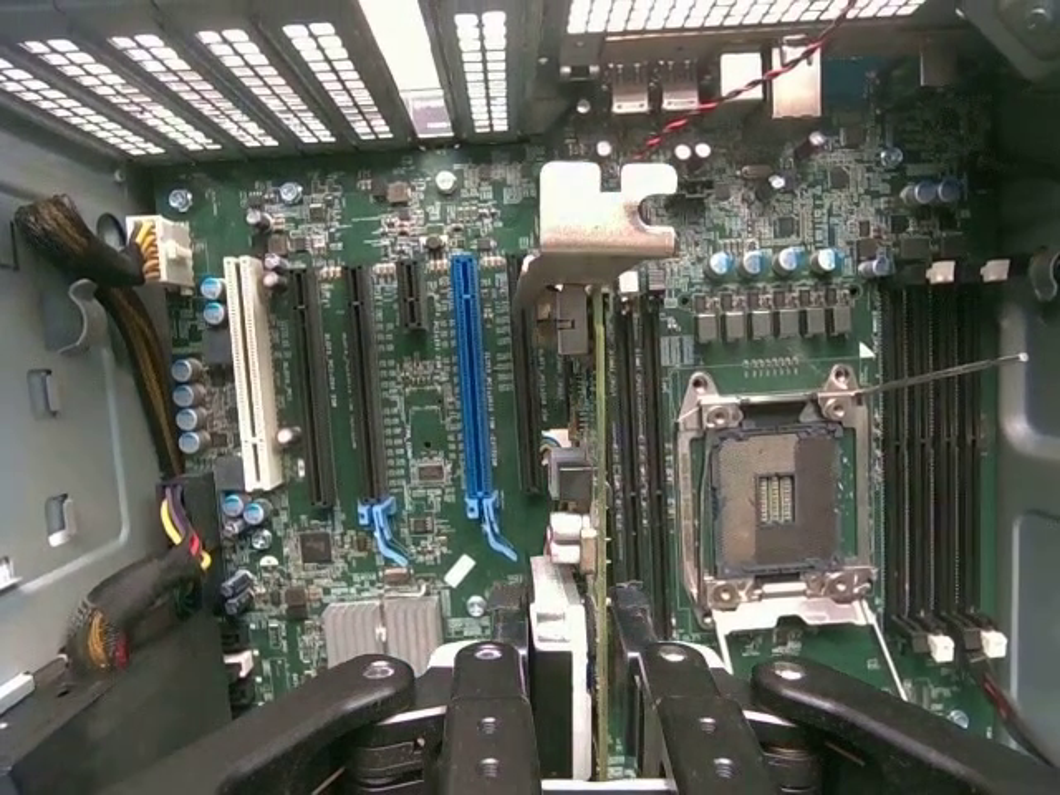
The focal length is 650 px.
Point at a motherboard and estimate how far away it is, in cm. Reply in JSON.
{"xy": [414, 426], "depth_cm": 25.2}
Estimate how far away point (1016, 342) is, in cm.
25.0
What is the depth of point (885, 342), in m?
0.252
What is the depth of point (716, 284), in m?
0.250
